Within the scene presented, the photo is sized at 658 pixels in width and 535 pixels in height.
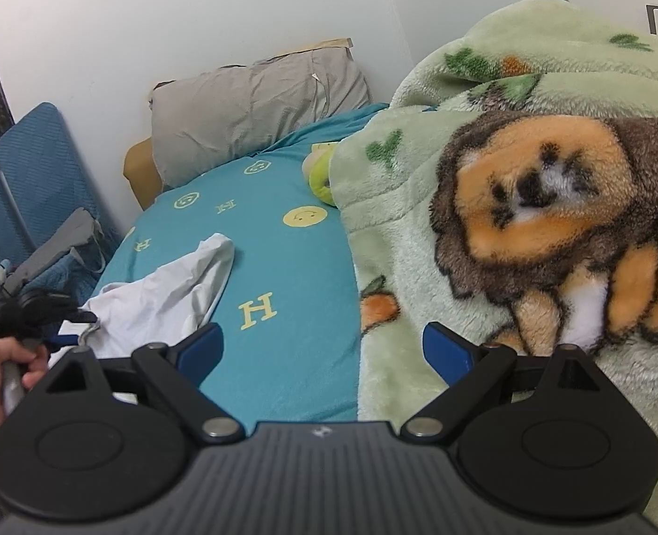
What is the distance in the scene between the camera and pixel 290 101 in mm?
882

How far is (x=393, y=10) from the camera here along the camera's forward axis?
99.0cm

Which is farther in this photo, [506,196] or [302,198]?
[302,198]

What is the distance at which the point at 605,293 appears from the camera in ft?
0.404

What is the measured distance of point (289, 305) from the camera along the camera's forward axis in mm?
369

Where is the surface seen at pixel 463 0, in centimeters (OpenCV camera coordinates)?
(36.9, -70.8, 67.7)

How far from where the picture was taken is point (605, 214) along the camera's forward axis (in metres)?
0.124

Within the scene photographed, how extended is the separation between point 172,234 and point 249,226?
0.212m

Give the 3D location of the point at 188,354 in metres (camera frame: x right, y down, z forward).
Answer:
(-0.043, 0.027, 0.099)

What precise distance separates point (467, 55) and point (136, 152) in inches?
42.29

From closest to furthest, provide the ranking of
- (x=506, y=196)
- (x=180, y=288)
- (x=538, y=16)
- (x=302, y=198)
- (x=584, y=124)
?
1. (x=584, y=124)
2. (x=506, y=196)
3. (x=538, y=16)
4. (x=180, y=288)
5. (x=302, y=198)

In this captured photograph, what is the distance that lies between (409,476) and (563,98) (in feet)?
0.722

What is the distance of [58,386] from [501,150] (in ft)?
0.704

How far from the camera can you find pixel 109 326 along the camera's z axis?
0.399 meters

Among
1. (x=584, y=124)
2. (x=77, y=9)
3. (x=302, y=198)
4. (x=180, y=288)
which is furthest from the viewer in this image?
(x=77, y=9)

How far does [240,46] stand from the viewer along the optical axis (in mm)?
955

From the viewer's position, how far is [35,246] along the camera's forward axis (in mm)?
1060

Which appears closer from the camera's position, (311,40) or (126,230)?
(311,40)

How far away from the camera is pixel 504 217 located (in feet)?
0.570

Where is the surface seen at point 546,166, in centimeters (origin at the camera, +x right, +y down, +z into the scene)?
(10.6, -4.7, 14.0)

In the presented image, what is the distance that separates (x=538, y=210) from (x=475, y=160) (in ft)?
0.173

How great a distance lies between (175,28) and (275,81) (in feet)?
1.440

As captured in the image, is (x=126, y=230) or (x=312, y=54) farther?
(x=126, y=230)
